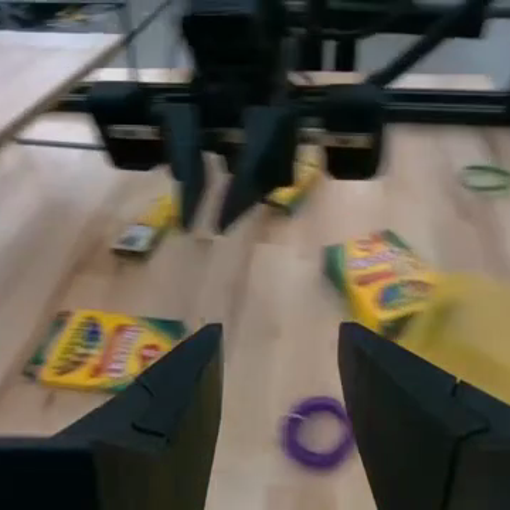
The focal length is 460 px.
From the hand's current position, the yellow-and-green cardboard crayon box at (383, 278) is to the right.
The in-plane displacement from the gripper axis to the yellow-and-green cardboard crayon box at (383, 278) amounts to 10.8 centimeters to the right and 9.3 centimeters down.
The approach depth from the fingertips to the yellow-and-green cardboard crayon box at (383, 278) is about 26.5 centimeters.
